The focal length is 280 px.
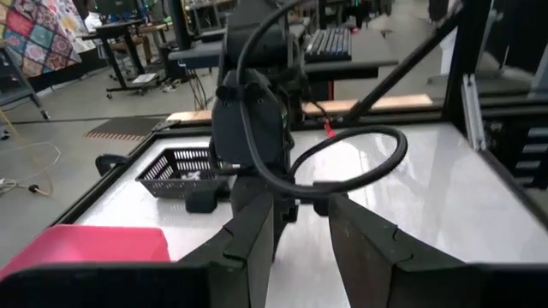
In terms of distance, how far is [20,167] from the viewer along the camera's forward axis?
2.585 m

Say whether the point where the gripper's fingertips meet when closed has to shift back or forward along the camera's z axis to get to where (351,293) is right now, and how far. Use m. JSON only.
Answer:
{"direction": "back", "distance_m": 0.027}

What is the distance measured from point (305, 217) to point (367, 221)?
13.92 inches

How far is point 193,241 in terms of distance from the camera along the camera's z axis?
415 millimetres

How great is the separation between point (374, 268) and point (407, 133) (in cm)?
59.1

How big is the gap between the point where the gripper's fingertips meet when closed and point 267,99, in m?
0.127

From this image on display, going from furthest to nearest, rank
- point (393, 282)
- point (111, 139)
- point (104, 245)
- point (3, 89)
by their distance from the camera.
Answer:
1. point (3, 89)
2. point (111, 139)
3. point (104, 245)
4. point (393, 282)

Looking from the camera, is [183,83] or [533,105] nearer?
[533,105]

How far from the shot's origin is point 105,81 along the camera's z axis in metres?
4.858

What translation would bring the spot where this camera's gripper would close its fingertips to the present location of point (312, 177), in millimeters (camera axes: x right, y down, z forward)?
(55, 19, 397)

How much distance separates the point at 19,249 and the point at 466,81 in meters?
2.333

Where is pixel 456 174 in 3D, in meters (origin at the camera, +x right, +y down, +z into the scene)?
(0.302, 0.031, 0.461)

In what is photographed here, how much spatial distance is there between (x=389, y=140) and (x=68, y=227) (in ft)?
1.881

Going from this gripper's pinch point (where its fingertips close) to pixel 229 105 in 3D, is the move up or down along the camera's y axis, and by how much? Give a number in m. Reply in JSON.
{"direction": "up", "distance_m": 0.059}

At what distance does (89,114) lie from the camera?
3576 millimetres

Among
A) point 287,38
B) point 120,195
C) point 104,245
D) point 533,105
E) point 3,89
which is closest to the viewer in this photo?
point 287,38

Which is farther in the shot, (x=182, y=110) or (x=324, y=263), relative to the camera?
(x=182, y=110)

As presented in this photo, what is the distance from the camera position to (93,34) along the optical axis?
362.8 centimetres

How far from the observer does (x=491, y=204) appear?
0.396 metres

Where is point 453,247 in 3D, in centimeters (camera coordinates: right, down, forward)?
(22.2, 11.5, 34.5)

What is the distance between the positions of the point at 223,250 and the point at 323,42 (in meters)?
1.100

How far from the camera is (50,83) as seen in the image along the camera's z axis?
4.819m

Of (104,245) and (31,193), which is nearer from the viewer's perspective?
(104,245)

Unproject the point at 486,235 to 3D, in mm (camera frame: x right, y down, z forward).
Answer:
(271, 102, 354)

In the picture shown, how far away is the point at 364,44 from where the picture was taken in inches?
41.36

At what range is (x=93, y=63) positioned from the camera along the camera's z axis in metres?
5.360

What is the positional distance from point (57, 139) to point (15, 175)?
690 millimetres
